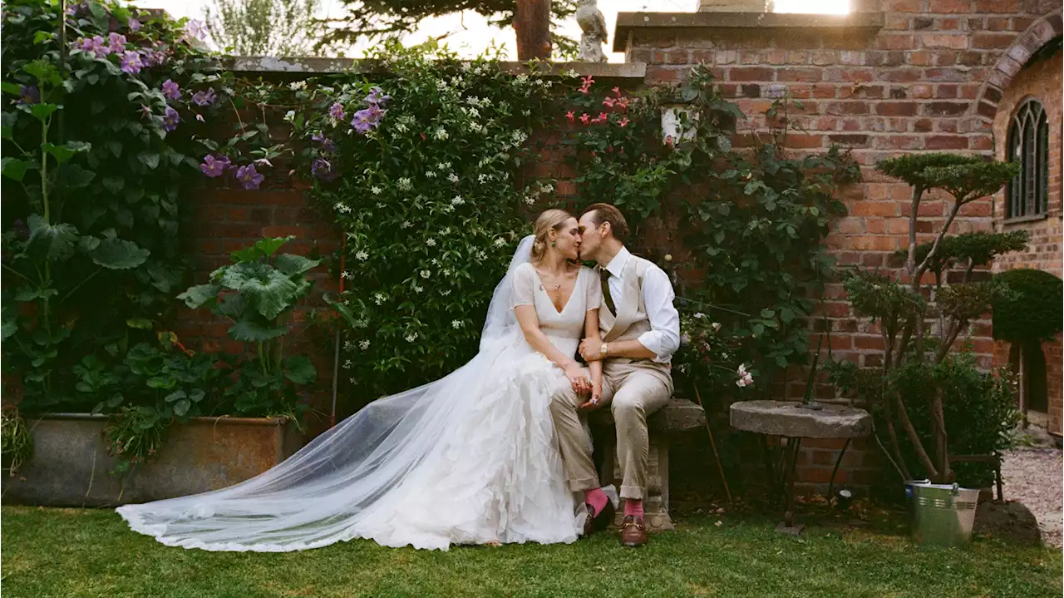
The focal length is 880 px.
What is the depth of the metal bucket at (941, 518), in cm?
363.9
